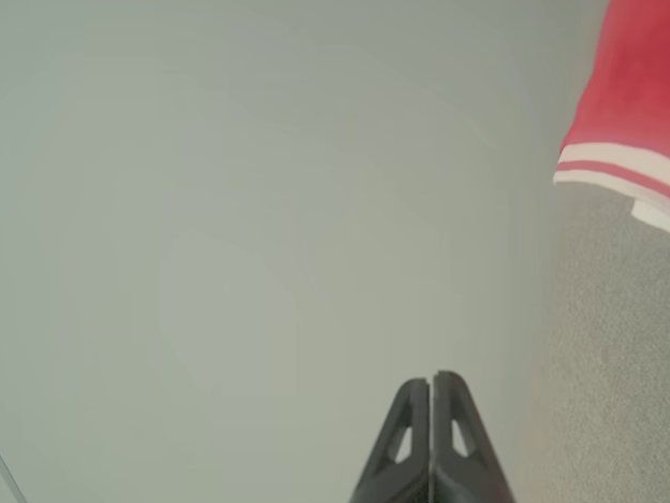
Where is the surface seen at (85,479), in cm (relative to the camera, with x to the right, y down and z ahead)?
(-44.9, 41.1, 97.4)

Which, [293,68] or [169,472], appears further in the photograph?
[169,472]

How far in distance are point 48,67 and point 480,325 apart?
67.2 centimetres

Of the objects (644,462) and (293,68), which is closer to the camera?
(644,462)

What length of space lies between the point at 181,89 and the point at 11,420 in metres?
0.623

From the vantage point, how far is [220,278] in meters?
0.841

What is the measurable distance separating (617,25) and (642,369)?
0.160 metres

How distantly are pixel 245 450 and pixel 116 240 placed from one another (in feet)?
1.352

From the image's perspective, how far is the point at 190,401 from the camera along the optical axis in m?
0.923

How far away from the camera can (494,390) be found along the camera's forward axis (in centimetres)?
85.4

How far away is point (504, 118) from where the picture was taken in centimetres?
71.1

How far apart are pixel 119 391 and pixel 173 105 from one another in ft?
1.554

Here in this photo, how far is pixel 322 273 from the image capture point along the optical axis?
0.820m

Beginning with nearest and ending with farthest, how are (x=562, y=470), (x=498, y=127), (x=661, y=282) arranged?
(x=661, y=282) → (x=562, y=470) → (x=498, y=127)

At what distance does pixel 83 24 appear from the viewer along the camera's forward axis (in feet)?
2.432

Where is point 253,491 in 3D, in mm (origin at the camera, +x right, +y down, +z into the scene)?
(-158, 452, 977)

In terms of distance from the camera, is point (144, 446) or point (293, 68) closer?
point (293, 68)

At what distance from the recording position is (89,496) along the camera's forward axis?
100.2 centimetres

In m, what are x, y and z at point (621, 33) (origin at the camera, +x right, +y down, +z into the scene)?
(0.090, -0.069, 0.167)

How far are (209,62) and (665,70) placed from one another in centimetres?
66.1

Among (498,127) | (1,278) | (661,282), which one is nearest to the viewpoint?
(661,282)

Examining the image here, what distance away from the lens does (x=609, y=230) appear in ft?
0.965

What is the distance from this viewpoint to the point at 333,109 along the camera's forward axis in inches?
29.04
